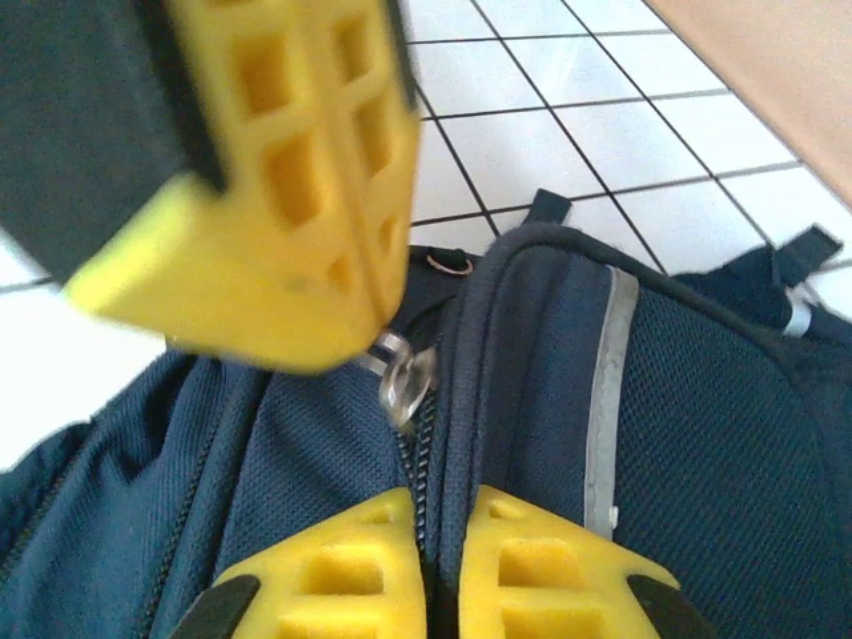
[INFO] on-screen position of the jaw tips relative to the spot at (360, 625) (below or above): above
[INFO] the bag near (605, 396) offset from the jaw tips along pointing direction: 3.6 cm
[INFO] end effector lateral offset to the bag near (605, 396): right by 4.0 cm
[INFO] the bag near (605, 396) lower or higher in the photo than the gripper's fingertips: higher
